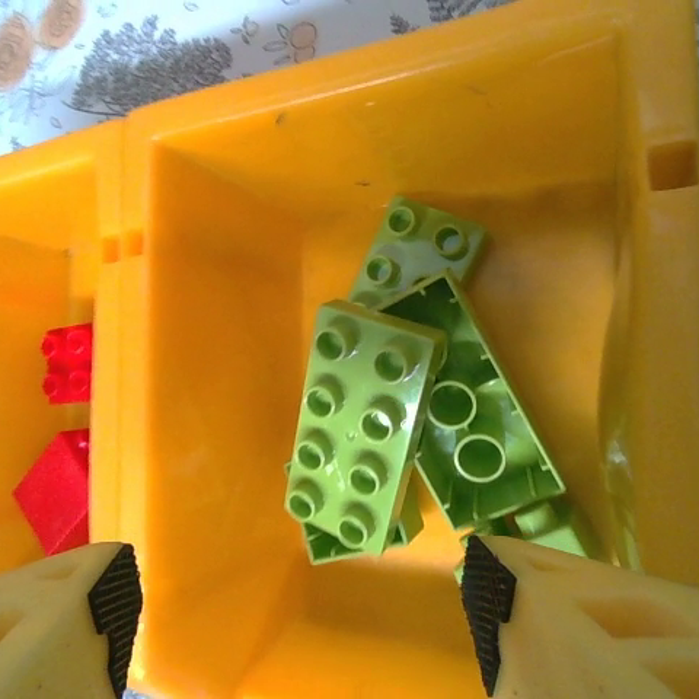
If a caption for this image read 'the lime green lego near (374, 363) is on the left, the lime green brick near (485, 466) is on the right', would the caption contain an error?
no
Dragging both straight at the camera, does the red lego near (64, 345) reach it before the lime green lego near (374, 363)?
no
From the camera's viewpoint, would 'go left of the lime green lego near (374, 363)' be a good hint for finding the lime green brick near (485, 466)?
no
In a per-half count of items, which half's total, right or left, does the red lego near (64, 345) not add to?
right
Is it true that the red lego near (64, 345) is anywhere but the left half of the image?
no
